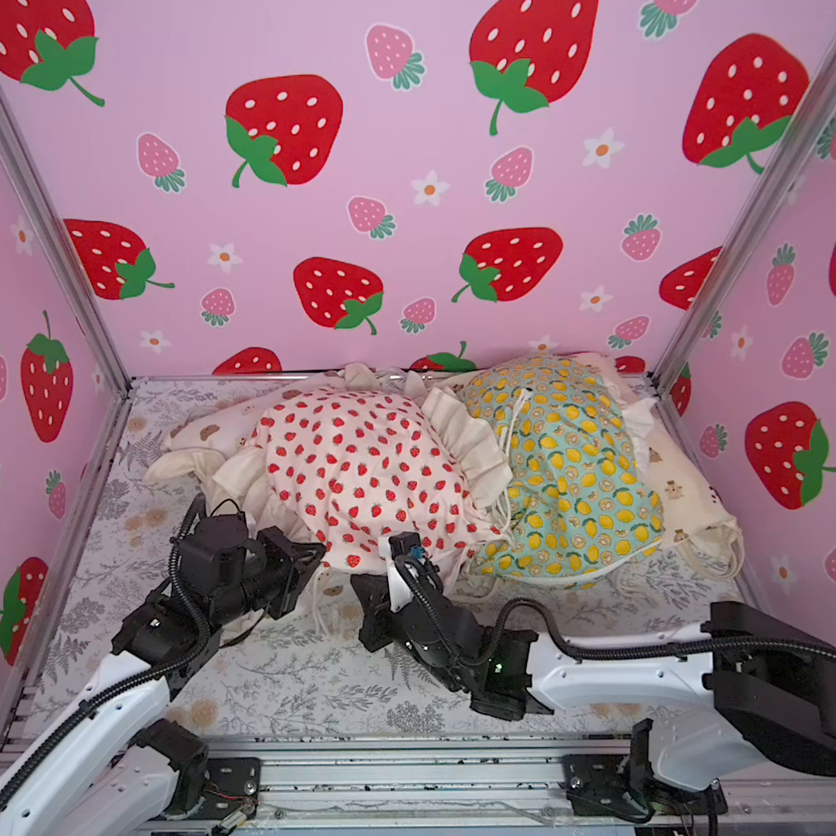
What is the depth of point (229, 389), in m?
1.229
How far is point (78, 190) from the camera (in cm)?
95.2
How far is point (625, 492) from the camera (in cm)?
82.0
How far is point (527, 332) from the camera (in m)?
1.212
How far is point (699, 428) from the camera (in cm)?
115.6
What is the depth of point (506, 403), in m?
0.924
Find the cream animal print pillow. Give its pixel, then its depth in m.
(697, 521), 0.933 m
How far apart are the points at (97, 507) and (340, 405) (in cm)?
50.5
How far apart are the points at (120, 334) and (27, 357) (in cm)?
27.3
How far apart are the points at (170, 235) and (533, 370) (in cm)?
67.8
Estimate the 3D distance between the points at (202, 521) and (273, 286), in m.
0.637
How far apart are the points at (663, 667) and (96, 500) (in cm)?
95.6
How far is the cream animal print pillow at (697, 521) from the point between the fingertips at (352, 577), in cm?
58.5
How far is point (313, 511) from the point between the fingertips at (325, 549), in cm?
5.8
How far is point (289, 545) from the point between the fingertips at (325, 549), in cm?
6.0
